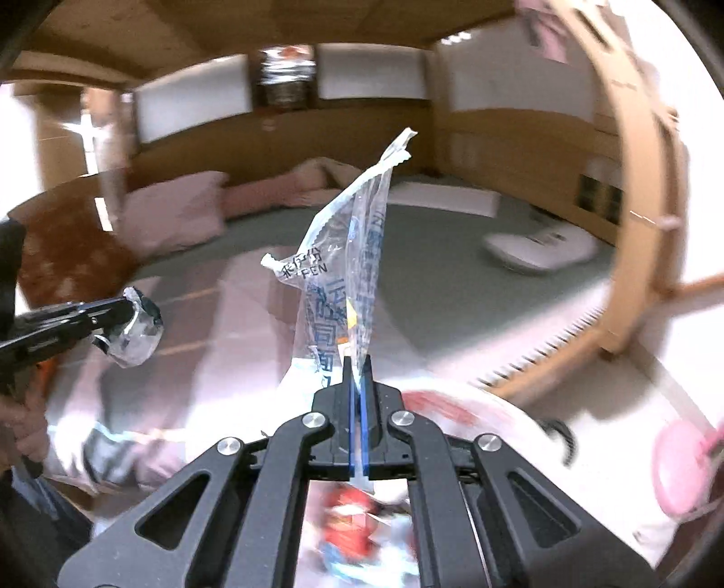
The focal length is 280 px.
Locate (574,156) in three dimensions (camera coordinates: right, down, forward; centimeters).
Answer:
(80.7, -51.6, 71.1)

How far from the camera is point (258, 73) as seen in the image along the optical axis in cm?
119.5

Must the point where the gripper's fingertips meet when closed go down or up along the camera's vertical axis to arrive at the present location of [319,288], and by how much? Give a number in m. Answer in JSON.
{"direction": "up", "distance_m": 0.039}

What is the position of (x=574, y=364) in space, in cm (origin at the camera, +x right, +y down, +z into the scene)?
(44.8, 14.7, 43.7)

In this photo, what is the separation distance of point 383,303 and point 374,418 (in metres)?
0.441

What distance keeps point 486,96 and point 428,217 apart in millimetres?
873

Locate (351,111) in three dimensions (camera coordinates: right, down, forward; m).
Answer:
(-0.038, -1.043, 1.348)

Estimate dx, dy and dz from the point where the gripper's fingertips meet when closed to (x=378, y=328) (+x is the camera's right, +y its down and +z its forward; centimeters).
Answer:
(3.2, 2.0, 33.5)

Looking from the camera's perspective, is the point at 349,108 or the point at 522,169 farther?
the point at 349,108

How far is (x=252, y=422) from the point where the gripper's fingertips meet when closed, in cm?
27.2

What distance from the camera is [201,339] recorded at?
1.535 ft

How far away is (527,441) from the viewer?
20.2 cm

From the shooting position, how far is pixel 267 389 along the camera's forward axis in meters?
0.369

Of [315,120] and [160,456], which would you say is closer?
[160,456]

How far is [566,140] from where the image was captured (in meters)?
0.715

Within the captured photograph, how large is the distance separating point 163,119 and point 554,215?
80.71 inches

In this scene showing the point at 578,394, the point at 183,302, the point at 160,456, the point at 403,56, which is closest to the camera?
the point at 160,456

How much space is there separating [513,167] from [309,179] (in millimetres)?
943

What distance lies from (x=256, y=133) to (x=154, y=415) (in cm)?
144.7

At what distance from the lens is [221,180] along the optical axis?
109.8 centimetres

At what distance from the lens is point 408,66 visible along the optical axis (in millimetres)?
1289

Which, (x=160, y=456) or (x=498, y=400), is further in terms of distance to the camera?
(x=160, y=456)

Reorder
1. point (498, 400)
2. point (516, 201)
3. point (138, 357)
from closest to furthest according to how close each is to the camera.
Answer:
point (138, 357) < point (498, 400) < point (516, 201)

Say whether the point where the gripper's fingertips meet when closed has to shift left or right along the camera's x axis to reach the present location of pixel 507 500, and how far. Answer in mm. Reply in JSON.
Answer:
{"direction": "right", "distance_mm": 34}

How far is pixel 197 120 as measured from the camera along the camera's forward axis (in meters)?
1.158

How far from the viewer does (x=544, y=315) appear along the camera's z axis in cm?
45.3

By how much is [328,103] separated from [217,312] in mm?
1369
